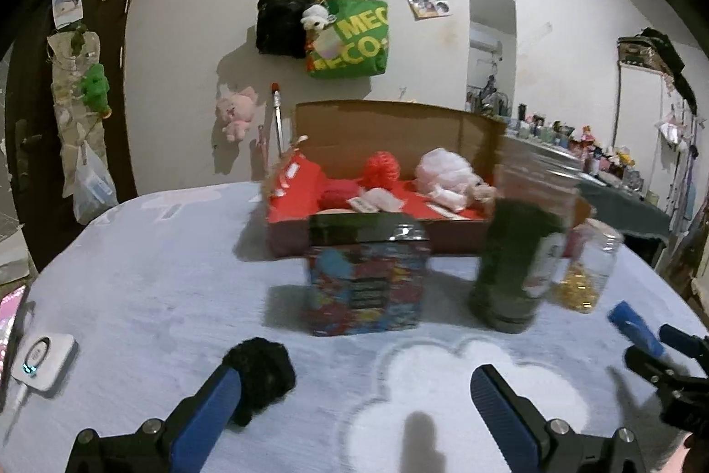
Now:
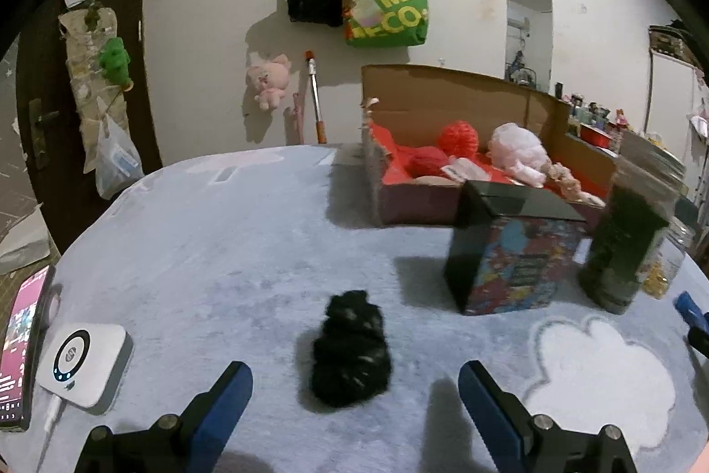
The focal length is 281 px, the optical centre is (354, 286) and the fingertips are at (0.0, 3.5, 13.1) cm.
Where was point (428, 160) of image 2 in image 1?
[336, 193]
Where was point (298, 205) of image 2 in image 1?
[216, 240]
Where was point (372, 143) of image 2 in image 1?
[271, 184]
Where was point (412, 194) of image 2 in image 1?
[292, 229]
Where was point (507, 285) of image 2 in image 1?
[350, 308]
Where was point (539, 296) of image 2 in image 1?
[396, 318]
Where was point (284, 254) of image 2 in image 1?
[190, 282]
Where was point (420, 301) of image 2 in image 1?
[277, 323]
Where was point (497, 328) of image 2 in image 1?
[344, 348]
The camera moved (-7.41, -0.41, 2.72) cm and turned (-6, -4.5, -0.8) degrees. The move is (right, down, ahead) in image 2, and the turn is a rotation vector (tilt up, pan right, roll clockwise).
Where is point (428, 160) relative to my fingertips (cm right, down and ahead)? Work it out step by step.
Match in image 1: (336, 193)
Lens distortion: too large to triangulate
Depth ~ 27.0 cm
Right of the camera ~ 7.9 cm
Down from the camera ~ -13.4 cm
From the fingertips = (right, down, depth) - fingertips = (7.9, -13.4, 27.0) - (0.0, 3.5, 13.1) = (7.9, -16.9, 13.9) cm
Between the fingers? no
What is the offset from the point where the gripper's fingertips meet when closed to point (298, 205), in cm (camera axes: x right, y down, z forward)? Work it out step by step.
Match in image 1: (216, 240)
Lens distortion: too large to triangulate
Depth ~ 24.8 cm
Right of the camera ~ -5.2 cm
Down from the camera ~ -7.5 cm
From the fingertips = (right, down, depth) - fingertips = (-5.2, -7.5, 24.8) - (0.0, 3.5, 13.1) = (-5.2, -11.0, 11.7) cm
Between the fingers? no
